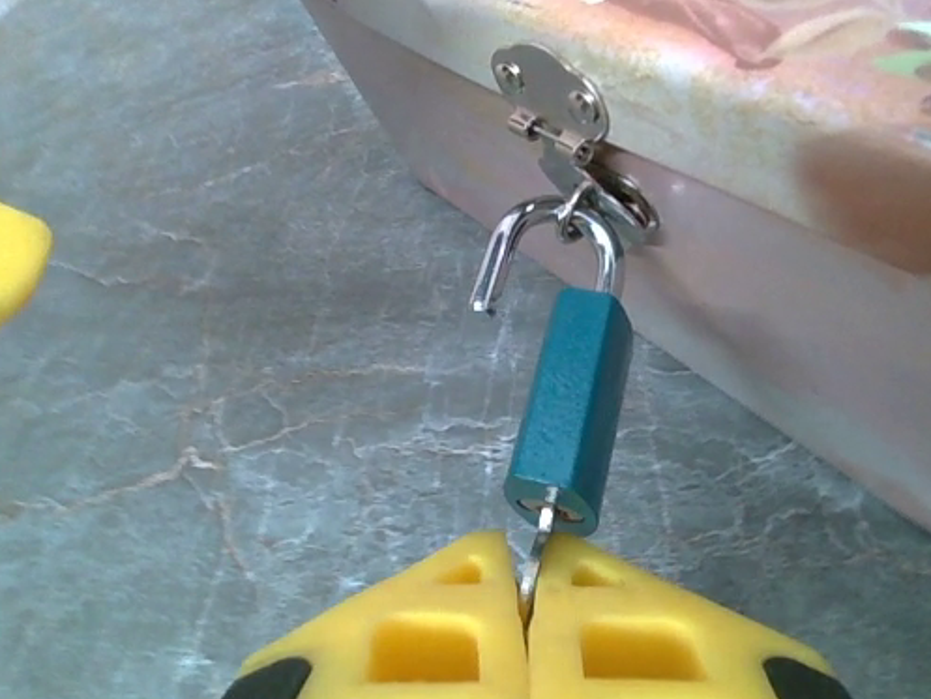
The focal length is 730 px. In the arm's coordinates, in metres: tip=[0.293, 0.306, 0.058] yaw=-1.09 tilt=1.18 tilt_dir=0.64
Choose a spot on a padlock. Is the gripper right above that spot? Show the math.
Padlock: at (568, 405)
Where the gripper would land: (627, 659)
Offset right in the image ≈ 0.011 m, after correcting for the viewing angle (in raw pixels, the point is left of the landing spot)
Offset up in the image ≈ 0.015 m
Image right, in the arm's axes = (cos(yaw), sin(yaw)) = (cos(-1.09), sin(-1.09)) = (0.462, -0.887)
Image up, in the arm's axes = (-sin(yaw), cos(yaw)) = (0.887, 0.462)
Move = offset right * image right + offset up * image up = 0.011 * (0.462, -0.887) + 0.015 * (0.887, 0.462) = (0.018, -0.003) m
Target = tip + move = (0.293, 0.306) + (0.018, -0.003) = (0.311, 0.303) m
Length of the move = sqrt(0.018^2 + (-0.003)^2) = 0.018 m
Lined up (within 0.02 m)? 0.018 < 0.02, so yes
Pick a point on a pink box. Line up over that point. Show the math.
Pink box: at (770, 10)
Where the gripper would land: (627, 659)
Offset right in the image ≈ 0.044 m
Offset up in the image ≈ 0.043 m
Image right, in the arm's axes = (cos(yaw), sin(yaw)) = (cos(-1.09), sin(-1.09)) = (0.462, -0.887)
Image up, in the arm's axes = (-sin(yaw), cos(yaw)) = (0.887, 0.462)
Move = offset right * image right + offset up * image up = 0.044 * (0.462, -0.887) + 0.043 * (0.887, 0.462) = (0.058, -0.019) m
Target = tip + move = (0.293, 0.306) + (0.058, -0.019) = (0.351, 0.287) m
Length of the move = sqrt(0.058^2 + (-0.019)^2) = 0.061 m
Lined up to begin with (within 0.02 m)? 0.061 >= 0.02, so no
